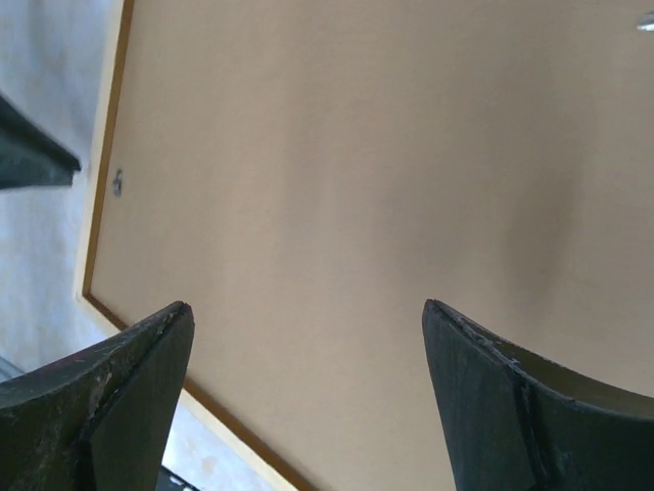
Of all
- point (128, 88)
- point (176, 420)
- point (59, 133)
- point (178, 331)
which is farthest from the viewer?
point (59, 133)

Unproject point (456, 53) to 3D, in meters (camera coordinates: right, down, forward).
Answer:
(0.061, -0.091, 0.209)

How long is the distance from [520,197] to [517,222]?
11mm

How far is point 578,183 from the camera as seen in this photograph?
0.191 metres

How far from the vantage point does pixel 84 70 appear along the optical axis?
1.197 ft

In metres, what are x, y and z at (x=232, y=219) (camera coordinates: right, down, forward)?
(-0.064, -0.018, 0.298)

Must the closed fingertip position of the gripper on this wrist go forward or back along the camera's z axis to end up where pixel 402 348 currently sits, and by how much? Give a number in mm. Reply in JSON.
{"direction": "forward", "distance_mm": 97}

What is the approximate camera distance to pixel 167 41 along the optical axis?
12.12 inches

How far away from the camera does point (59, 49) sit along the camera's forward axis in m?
0.379

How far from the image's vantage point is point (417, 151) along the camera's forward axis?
226 mm

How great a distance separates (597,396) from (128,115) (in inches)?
14.12

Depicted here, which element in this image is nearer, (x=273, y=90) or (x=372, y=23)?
(x=372, y=23)

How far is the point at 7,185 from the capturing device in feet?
1.061

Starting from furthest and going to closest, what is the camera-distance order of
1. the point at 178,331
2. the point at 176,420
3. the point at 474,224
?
1. the point at 176,420
2. the point at 474,224
3. the point at 178,331

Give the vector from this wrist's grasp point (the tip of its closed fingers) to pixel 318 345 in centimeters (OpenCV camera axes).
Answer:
(0.1, 4.1, 12.7)

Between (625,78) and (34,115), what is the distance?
1.546 feet

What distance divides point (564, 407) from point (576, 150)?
156 mm

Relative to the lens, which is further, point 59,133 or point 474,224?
point 59,133

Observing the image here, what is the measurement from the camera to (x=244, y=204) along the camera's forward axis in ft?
0.954

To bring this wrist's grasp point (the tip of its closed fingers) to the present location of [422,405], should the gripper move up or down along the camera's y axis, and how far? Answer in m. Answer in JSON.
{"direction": "down", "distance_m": 0.067}

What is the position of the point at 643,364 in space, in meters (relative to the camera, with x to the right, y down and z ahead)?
(0.134, 0.050, 0.187)

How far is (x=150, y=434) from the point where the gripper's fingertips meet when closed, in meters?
0.061

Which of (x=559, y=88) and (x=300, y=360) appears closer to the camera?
(x=559, y=88)

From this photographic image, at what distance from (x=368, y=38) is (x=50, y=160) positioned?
0.819 feet

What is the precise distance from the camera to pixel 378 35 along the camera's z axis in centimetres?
22.8

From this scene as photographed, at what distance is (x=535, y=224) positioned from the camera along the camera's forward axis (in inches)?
7.93

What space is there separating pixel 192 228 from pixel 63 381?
248 millimetres
